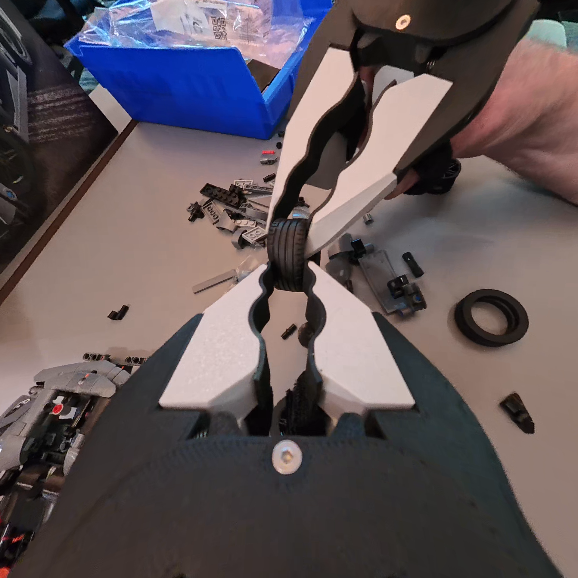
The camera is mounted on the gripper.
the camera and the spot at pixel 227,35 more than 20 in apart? no
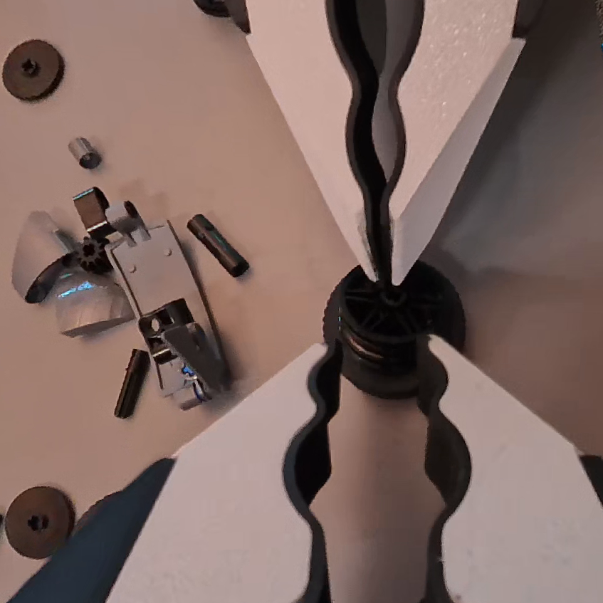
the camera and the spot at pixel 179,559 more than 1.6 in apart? yes
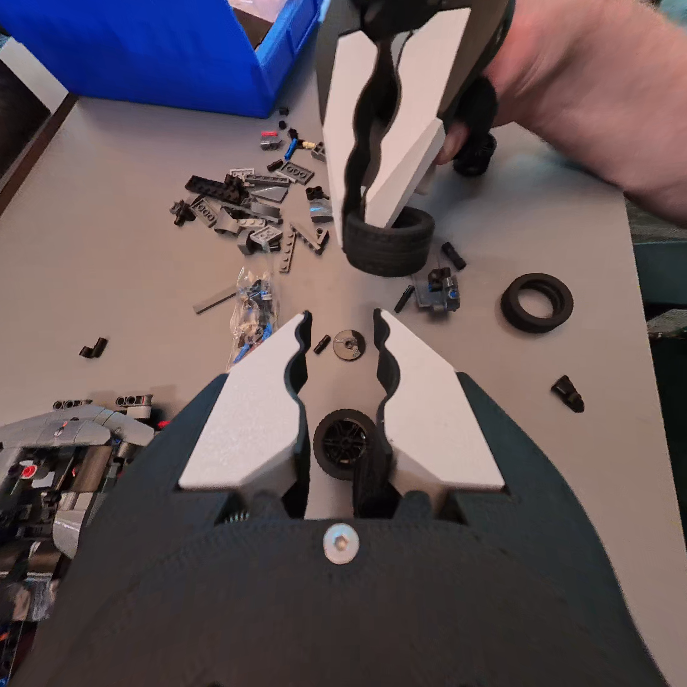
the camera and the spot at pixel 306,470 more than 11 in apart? no
